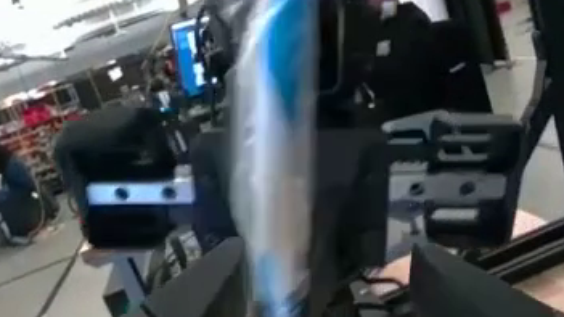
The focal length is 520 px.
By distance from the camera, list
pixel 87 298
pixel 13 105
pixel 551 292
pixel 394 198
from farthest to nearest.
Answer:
pixel 13 105 > pixel 87 298 > pixel 551 292 > pixel 394 198

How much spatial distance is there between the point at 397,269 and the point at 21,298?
13.923 feet

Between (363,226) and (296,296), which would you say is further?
(363,226)

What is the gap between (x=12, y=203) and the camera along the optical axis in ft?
18.535

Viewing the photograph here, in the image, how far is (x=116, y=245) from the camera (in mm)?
223

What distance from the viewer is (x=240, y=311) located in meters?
0.095

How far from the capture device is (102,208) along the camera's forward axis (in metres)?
0.218

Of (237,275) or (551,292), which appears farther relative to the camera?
(551,292)

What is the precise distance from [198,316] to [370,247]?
0.133 metres

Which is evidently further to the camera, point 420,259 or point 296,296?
point 296,296

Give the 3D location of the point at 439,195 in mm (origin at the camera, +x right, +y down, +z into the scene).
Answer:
(66, 16, 217)

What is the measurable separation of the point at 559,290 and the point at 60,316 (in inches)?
146.22

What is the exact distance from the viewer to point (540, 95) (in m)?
0.650

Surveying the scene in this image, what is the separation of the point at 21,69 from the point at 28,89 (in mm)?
197

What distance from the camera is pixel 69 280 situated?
4.340 meters

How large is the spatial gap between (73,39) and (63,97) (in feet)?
1.988

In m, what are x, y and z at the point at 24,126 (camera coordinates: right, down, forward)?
(-2.659, -0.328, 5.390)

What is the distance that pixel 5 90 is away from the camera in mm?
5289

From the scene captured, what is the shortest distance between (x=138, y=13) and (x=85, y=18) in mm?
515

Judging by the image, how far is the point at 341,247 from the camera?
0.181 meters

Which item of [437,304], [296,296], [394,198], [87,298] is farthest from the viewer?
[87,298]

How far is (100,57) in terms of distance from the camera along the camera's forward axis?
17.581ft

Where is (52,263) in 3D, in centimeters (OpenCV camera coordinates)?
(-221.0, 100.8, 495.4)
